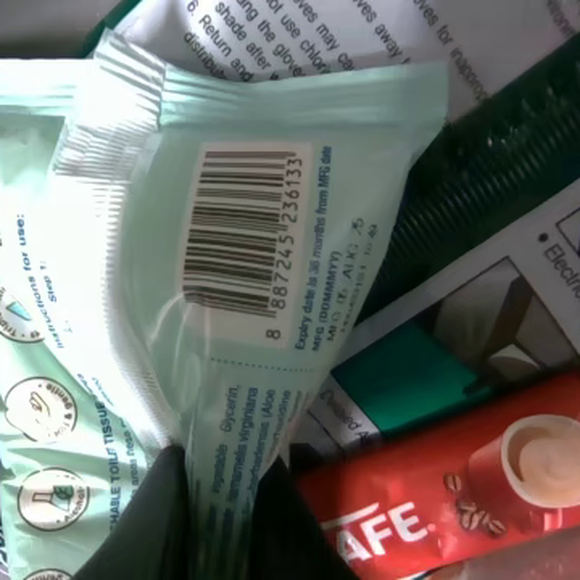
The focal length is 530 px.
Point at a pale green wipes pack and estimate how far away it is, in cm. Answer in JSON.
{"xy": [219, 216], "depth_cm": 9.1}
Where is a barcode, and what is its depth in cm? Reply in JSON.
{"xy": [240, 265], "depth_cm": 9.0}
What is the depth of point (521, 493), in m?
0.098
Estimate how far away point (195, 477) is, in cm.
8.4
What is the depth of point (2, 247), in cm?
10.1
